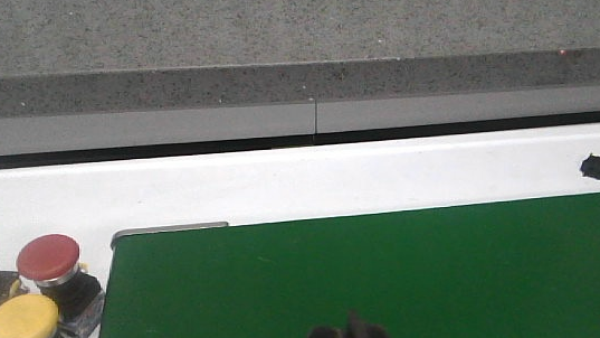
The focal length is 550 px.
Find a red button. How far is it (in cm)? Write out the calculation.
Location: (50, 255)
Endpoints: (18, 257), (78, 257)
Apparent span = 78 − 18 = 60 px
Physical span ≈ 3.7 cm
Depth = focal length × physical span ÷ apparent span = 550 × 3.7 ÷ 60 = 33.9 cm
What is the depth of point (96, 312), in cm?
40.4
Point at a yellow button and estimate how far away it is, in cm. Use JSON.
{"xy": [24, 322], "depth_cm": 32.4}
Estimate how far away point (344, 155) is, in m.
0.55
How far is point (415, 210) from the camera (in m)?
0.40
